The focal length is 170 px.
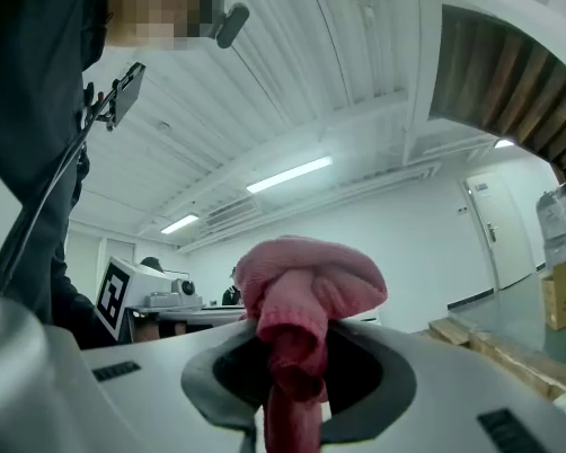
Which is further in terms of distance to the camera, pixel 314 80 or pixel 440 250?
pixel 440 250

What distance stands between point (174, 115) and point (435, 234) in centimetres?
397.1

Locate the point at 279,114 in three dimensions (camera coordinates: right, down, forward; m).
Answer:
(-0.062, -1.248, 1.710)

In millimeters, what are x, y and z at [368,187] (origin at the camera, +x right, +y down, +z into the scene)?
(1393, -655, 2564)

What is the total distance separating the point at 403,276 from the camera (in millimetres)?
2278

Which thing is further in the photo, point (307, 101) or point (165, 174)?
point (165, 174)

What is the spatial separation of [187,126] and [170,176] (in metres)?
1.02

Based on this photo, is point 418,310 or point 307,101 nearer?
point 307,101

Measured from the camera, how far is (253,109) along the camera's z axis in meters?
1.63

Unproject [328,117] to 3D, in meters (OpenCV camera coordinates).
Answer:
(0.498, -1.245, 1.709)

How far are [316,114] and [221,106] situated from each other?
103.5cm

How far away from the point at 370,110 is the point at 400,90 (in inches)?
19.18

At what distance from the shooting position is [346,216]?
295.7 cm

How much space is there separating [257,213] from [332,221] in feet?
4.72

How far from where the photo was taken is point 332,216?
3092mm

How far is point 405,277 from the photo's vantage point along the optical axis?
7.400 ft

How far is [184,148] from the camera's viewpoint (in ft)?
6.39

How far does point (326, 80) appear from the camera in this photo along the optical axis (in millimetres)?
1349

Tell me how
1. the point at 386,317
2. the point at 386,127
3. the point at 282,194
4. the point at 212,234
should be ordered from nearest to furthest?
the point at 386,127 → the point at 386,317 → the point at 282,194 → the point at 212,234

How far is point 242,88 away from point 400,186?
111.41 inches

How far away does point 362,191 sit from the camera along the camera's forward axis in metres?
2.66

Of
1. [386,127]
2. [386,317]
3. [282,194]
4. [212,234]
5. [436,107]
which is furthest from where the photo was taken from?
[212,234]

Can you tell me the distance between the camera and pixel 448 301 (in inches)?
72.19
